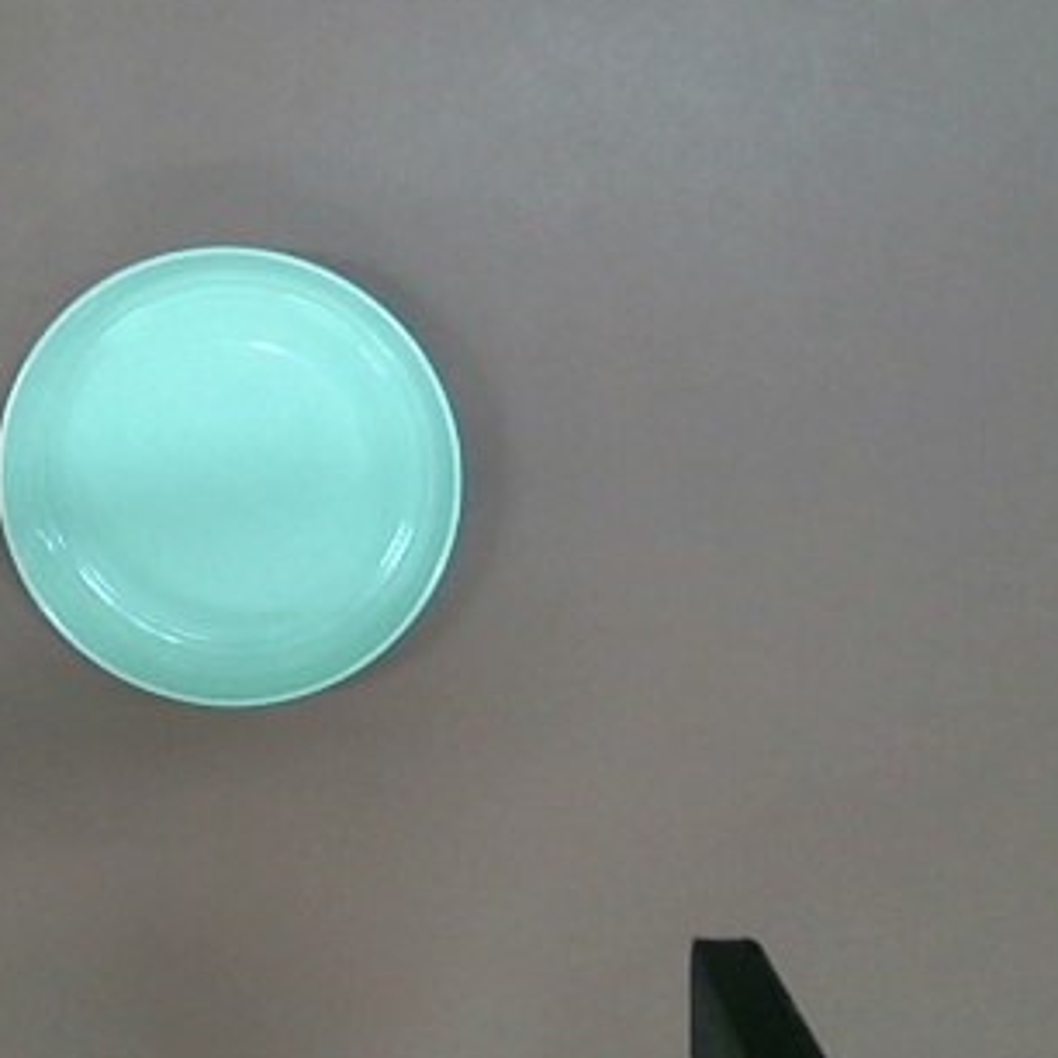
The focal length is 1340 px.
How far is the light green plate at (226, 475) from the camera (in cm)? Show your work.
Real size ≈ 19.7 cm
Edge pixels: (228, 250), (228, 703)
Apparent size = 703 - 250 = 453 px
Distance = focal length * real size / apparent size = 1340 * 19.7 / 453 = 58.3 cm
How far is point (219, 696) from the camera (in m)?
0.588
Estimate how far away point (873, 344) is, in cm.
58.3
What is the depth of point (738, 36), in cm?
56.4
